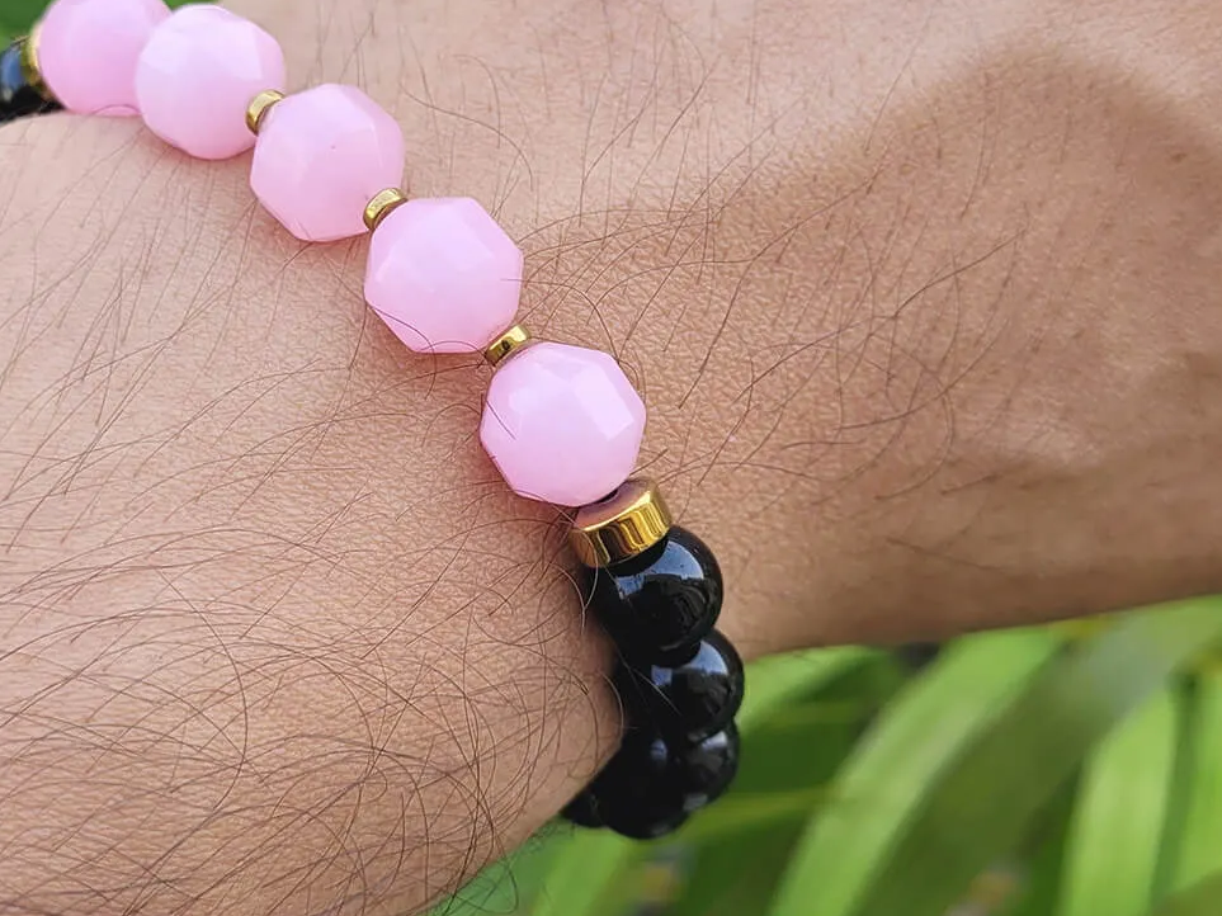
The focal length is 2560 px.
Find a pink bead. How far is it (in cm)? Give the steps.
Pixel: (443, 274)
Edges: (372, 234), (515, 317)
Apparent size = √((515 − 372)² + (317 − 234)²) = 165 px
True size ≈ 1.0 cm
Depth = focal length × true size ÷ apparent size = 2560 × 1.0 ÷ 165 = 15.5 cm
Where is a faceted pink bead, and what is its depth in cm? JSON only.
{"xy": [325, 160], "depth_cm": 16.2}
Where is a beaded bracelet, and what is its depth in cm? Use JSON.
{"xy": [428, 308], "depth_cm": 15.9}
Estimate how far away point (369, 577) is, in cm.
15.9
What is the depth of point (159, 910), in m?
0.152
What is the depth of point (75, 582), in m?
0.156
